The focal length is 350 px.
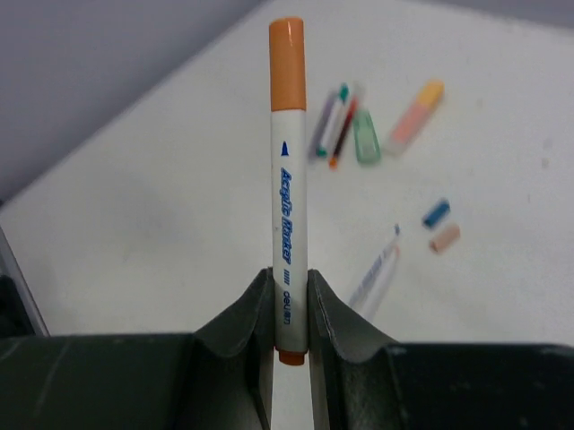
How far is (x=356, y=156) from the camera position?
420 millimetres

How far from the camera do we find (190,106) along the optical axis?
55.8 cm

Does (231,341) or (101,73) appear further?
(101,73)

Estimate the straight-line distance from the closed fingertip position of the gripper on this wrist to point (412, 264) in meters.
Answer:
0.22

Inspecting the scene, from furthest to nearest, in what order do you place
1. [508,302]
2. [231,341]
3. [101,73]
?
[101,73] → [508,302] → [231,341]

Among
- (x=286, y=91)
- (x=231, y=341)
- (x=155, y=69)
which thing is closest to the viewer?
(x=231, y=341)

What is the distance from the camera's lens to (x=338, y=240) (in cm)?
36.8

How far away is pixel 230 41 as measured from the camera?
631 millimetres

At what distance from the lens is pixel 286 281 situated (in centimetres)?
12.3

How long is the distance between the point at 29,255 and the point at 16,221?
83 millimetres

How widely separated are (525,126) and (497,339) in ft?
0.79

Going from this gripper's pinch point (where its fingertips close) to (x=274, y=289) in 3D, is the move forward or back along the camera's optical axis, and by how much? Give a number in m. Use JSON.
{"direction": "back", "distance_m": 0.024}

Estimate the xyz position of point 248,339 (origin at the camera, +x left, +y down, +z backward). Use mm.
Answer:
(10, 26, -78)

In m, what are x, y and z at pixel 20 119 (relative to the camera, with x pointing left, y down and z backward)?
(0.422, -0.156, -0.537)

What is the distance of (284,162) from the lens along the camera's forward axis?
0.12 meters

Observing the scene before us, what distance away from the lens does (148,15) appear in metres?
0.58

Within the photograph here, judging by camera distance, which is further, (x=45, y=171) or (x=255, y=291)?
(x=45, y=171)

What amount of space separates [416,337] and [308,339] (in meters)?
0.21

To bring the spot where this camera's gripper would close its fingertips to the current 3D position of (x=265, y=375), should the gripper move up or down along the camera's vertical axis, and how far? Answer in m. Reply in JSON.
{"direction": "down", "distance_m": 0.020}

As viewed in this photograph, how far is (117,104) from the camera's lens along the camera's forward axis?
0.62 m

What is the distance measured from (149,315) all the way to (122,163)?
0.26 m

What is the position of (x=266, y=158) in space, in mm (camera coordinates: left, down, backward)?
(35, -81, -455)

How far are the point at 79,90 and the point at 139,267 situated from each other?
1.158 ft

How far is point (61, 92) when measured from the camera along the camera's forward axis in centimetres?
55.5

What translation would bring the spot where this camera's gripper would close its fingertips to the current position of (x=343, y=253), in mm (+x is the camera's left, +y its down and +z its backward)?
(-51, 16, -210)

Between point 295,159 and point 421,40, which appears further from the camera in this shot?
point 421,40

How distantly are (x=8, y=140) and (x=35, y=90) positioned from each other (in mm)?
90
